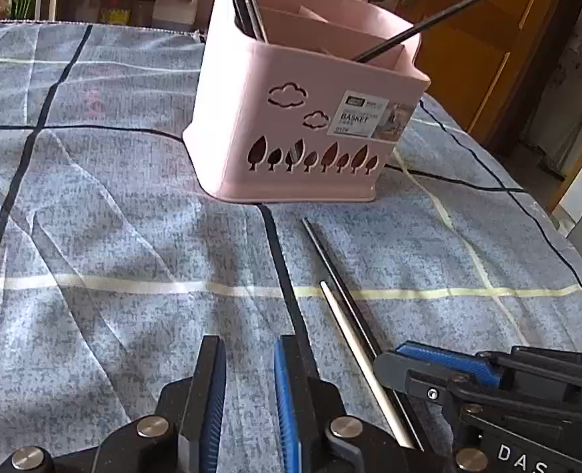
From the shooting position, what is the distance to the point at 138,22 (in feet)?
4.281

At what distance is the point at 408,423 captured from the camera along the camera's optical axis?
0.184 metres

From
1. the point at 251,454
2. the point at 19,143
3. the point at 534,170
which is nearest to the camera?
the point at 251,454

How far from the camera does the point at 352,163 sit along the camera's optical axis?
304 mm

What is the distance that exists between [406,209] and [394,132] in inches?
2.82

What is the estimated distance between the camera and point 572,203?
95.59 inches

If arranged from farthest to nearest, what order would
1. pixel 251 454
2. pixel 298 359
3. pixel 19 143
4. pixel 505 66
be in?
pixel 505 66 > pixel 19 143 > pixel 251 454 > pixel 298 359

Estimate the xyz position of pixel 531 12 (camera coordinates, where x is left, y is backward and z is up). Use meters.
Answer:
(-1.095, -1.399, 0.990)

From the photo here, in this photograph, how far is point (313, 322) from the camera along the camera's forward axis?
21.4cm

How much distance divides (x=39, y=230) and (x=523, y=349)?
0.891 feet

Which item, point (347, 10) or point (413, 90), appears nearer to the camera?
point (413, 90)

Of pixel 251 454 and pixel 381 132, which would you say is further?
pixel 381 132

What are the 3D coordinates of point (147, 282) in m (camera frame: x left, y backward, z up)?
(0.072, -0.197, -0.023)

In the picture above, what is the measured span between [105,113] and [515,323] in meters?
0.359

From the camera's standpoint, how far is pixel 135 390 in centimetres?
15.3

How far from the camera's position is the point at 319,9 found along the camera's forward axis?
0.956 feet

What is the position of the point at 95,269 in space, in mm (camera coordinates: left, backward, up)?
(98, -190, -16)

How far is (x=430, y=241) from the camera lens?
0.308 meters

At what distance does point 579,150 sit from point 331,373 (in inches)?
165.24

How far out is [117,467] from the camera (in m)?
0.063

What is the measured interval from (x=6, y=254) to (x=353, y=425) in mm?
189

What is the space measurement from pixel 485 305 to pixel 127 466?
26.8 centimetres

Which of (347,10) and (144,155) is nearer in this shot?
(144,155)
